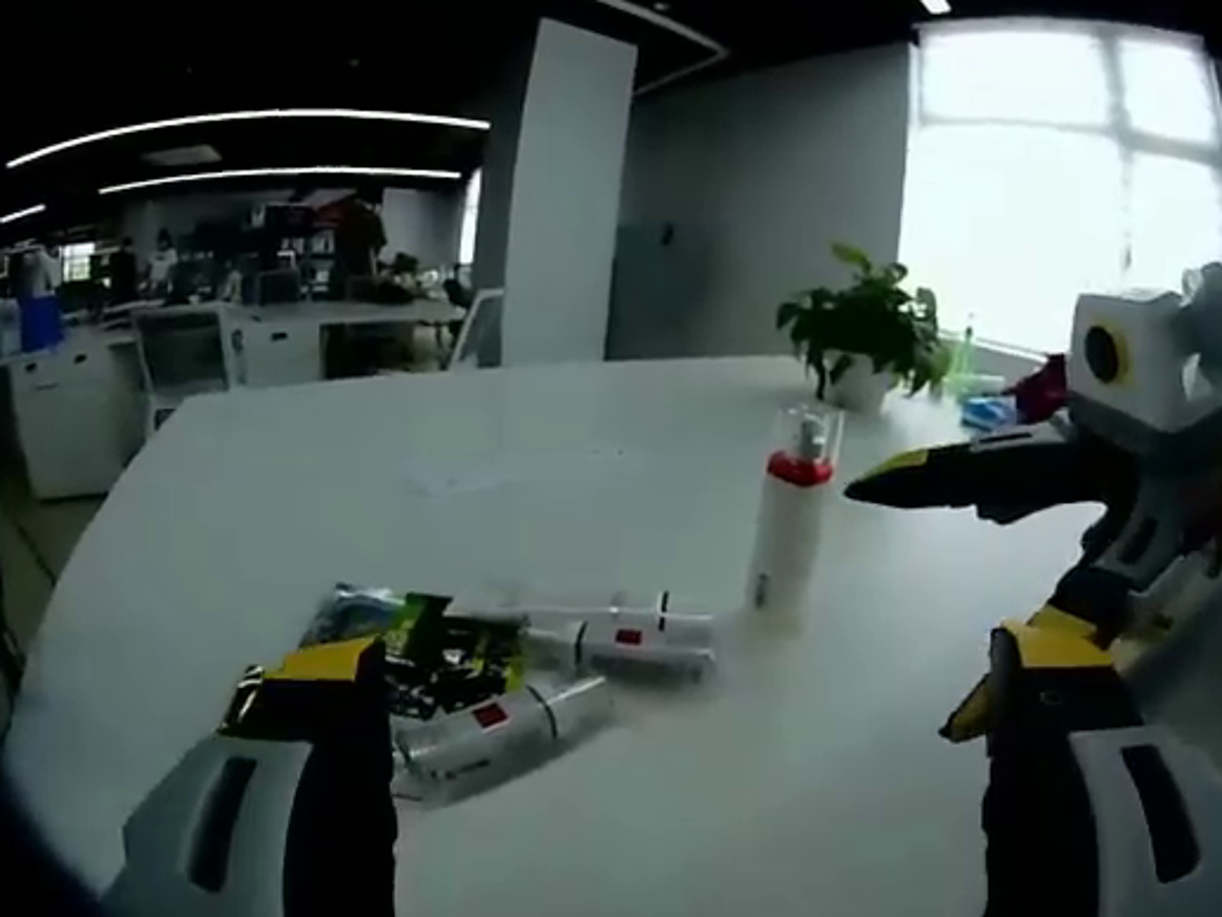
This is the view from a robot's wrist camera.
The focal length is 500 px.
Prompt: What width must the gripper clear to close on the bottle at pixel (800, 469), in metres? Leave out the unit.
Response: 0.04

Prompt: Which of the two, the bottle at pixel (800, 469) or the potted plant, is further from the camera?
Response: potted plant

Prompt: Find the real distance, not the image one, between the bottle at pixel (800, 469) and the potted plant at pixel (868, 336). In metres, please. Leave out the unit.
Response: 0.74

